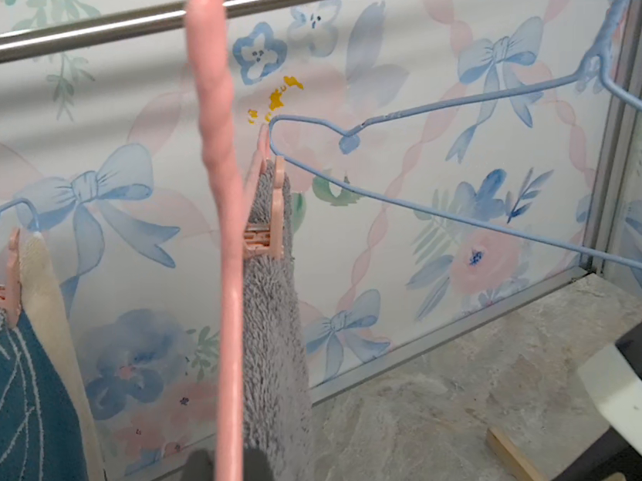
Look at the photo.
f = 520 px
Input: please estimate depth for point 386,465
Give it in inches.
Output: 27.2 inches
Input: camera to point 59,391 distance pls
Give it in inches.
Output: 14.4 inches
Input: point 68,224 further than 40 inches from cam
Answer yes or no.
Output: No
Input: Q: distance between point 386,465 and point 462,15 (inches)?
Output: 20.9 inches
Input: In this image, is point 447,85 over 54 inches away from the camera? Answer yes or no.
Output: No
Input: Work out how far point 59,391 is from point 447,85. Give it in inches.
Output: 22.6 inches
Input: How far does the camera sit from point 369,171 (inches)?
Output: 27.4 inches
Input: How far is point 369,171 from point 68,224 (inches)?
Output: 15.0 inches
